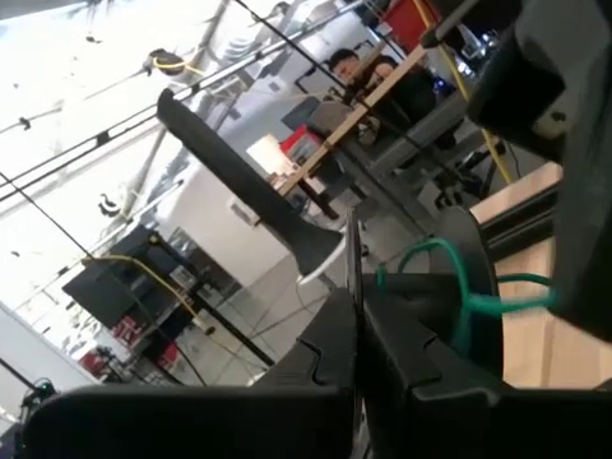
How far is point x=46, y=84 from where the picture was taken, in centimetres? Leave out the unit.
329

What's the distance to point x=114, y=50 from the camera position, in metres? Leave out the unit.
3.50

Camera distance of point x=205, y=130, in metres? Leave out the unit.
1.74

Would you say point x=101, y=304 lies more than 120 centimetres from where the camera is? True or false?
true

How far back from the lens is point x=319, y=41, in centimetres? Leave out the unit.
509

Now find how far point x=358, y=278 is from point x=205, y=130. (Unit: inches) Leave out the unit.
69

